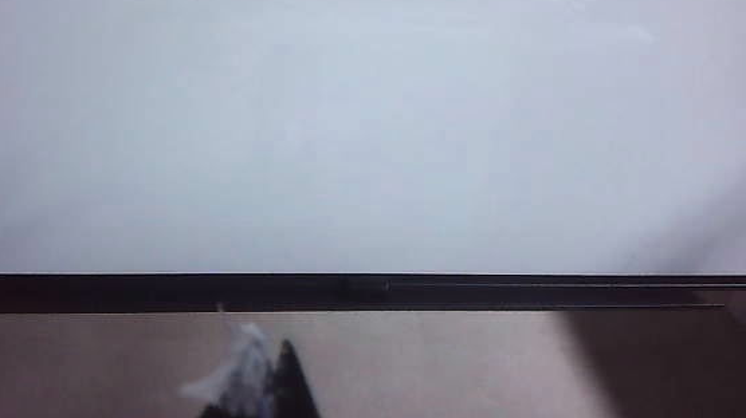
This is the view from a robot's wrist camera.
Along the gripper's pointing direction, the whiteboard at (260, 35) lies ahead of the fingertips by 11.4 inches.
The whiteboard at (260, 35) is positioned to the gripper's left.
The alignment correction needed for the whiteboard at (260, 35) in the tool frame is 1.4 inches to the left and 2.2 inches down.
